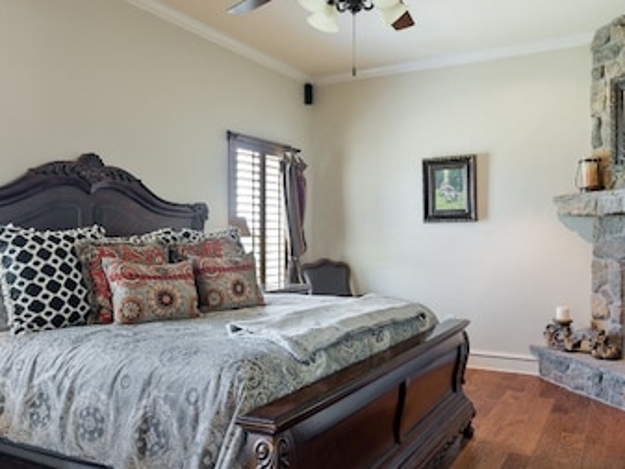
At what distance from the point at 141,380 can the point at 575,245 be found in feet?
12.6

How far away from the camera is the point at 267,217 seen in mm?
5206

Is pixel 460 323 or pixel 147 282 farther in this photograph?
pixel 460 323

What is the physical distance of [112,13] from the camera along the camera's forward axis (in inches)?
146

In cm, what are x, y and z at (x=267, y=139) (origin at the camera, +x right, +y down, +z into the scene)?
(-41, -92, 515)

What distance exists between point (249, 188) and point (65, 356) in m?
3.01

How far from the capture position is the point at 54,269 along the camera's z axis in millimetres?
2593

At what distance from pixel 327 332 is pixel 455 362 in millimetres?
1332

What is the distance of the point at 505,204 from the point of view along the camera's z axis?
15.5ft

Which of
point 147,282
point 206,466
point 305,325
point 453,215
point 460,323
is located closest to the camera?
point 206,466

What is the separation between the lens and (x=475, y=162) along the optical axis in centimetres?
484

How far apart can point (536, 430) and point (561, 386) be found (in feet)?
3.38

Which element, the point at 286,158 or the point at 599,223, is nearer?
the point at 599,223

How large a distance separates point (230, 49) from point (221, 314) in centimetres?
275

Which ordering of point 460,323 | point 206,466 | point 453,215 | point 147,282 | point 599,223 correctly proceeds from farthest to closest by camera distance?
point 453,215, point 599,223, point 460,323, point 147,282, point 206,466

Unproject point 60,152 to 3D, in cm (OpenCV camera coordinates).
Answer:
(-156, -51, 340)

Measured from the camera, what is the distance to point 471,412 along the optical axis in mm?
3161

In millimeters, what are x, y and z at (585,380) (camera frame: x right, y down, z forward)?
(2111, 1131, 3909)

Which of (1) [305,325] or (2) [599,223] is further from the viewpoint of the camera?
(2) [599,223]

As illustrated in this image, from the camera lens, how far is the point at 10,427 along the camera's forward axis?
7.12ft

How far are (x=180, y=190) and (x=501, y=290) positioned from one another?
2.96 m

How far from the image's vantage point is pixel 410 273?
5.26 meters

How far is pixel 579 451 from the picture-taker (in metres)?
2.94
